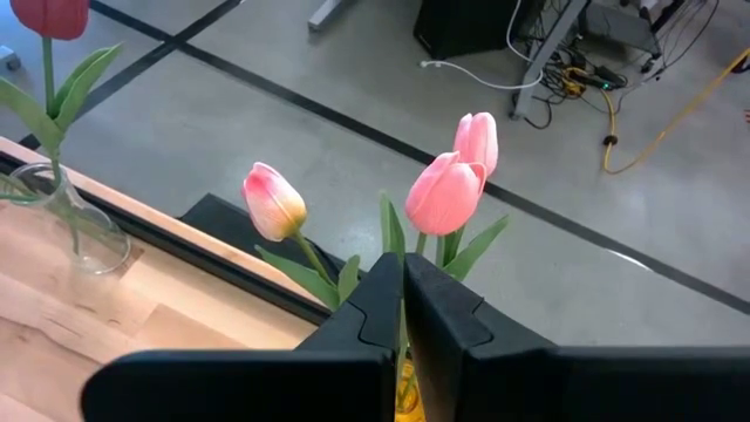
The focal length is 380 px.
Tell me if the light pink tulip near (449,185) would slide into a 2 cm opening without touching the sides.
no
